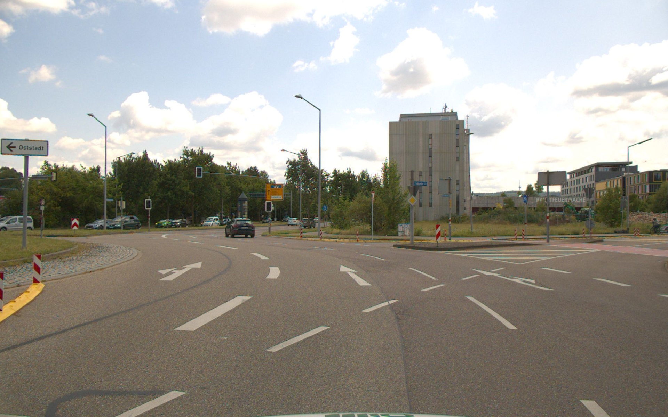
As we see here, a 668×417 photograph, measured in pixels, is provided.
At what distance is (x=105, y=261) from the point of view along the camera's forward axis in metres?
14.8

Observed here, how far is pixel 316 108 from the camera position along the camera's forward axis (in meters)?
43.7

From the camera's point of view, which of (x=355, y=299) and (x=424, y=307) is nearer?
(x=424, y=307)

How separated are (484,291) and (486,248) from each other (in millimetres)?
16026

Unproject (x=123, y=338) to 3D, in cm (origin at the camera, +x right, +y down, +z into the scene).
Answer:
(-243, 144, 631)

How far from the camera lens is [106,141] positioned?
53.4m

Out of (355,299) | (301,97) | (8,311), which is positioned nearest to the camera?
(8,311)

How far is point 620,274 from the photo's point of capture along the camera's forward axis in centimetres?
1534

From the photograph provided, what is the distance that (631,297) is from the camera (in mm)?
10667

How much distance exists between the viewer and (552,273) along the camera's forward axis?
1510cm

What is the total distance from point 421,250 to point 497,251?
3.27 metres

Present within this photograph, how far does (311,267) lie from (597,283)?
23.7 feet

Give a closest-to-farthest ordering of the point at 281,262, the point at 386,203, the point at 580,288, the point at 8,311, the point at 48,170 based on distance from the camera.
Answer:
the point at 8,311, the point at 580,288, the point at 281,262, the point at 386,203, the point at 48,170

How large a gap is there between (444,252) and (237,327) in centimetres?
1700

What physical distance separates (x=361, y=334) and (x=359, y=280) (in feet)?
18.4

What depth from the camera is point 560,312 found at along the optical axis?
8.77 m

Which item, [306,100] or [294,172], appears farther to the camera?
[294,172]

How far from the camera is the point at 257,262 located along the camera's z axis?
16.6 metres

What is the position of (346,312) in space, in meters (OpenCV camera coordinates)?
(0.10, 1.51, 8.25)

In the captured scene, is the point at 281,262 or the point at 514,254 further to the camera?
the point at 514,254

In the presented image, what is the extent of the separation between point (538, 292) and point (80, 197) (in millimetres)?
71758

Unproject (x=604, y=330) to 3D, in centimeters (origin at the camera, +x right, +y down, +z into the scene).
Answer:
(351, 158, 744)

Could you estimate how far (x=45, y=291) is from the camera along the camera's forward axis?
31.9 feet
